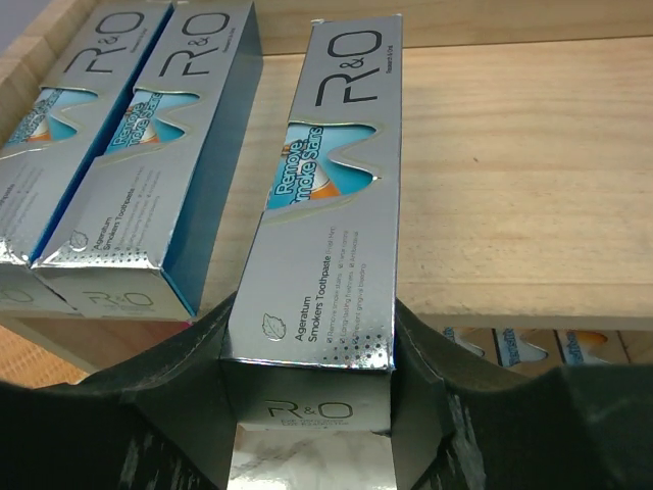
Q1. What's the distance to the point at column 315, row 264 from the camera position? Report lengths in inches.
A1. 4.7 inches.

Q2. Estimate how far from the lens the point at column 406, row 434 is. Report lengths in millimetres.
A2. 94 millimetres.

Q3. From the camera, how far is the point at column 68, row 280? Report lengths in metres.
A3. 0.141 metres.

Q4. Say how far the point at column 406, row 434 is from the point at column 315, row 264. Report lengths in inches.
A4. 2.0 inches.

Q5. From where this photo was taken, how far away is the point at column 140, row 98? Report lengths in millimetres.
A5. 188 millimetres.

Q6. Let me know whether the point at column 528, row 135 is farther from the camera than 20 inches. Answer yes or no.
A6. No.

